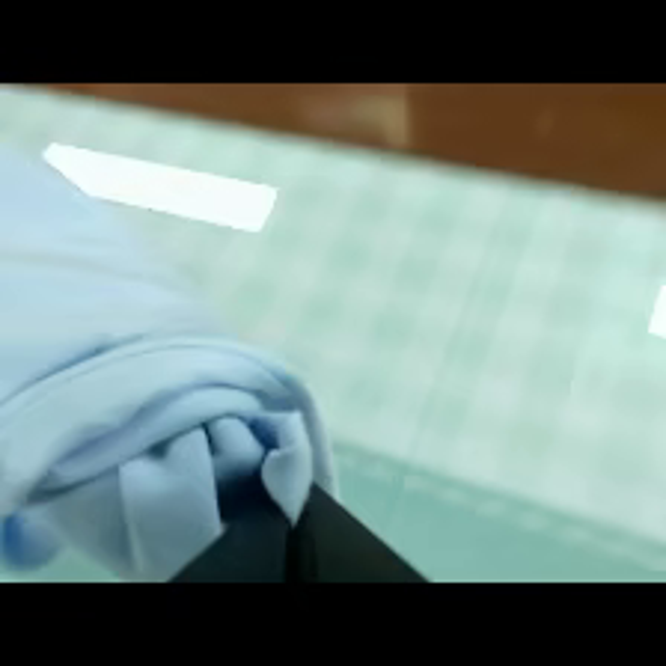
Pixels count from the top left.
Let me check the distance from pixel (610, 263) to pixel (307, 159). In mm, please.

362

How far off is pixel (524, 286) from whoever took this picture, in mm?

705

What is the depth value of pixel (610, 263), in mm?

703

In terms of distance to the camera, which is greater: pixel (575, 248) or pixel (417, 521)?

pixel (575, 248)

which one closer to camera, pixel (269, 197) or pixel (536, 498)?

pixel (536, 498)

What's the camera's distance to pixel (307, 159), in mm?

823

